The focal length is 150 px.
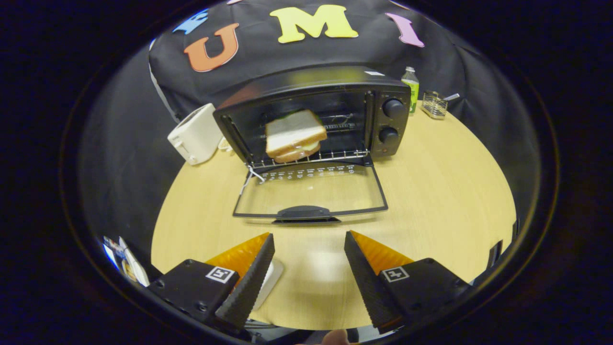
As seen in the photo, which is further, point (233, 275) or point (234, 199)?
point (234, 199)

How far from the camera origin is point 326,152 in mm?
308

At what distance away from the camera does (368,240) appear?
0.386 feet

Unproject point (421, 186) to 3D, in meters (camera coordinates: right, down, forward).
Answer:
(0.222, 0.027, 0.249)

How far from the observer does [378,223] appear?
225mm

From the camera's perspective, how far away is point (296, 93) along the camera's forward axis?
192mm

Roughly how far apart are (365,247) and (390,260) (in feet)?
0.093

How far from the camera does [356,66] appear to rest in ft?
0.933

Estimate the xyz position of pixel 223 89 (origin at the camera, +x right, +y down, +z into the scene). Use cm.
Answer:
(-40.8, -45.6, 52.0)

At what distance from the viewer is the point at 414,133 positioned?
13.88 inches

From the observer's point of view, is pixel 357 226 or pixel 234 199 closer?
pixel 357 226

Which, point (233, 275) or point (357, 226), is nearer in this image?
point (233, 275)

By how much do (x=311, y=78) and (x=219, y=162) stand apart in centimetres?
36.7

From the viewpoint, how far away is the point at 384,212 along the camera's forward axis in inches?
9.25

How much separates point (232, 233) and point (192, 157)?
33.6cm

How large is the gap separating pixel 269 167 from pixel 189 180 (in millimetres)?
316

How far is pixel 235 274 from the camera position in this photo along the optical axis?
0.205 feet

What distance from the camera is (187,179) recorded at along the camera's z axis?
0.391 m

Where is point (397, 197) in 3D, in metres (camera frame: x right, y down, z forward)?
(0.158, 0.047, 0.248)

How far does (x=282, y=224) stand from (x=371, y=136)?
23.7 centimetres

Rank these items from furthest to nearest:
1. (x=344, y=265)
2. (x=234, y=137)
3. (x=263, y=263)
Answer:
1. (x=234, y=137)
2. (x=344, y=265)
3. (x=263, y=263)

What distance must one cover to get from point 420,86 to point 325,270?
0.958 metres

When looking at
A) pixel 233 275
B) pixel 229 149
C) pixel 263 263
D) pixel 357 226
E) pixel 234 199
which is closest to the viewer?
pixel 233 275
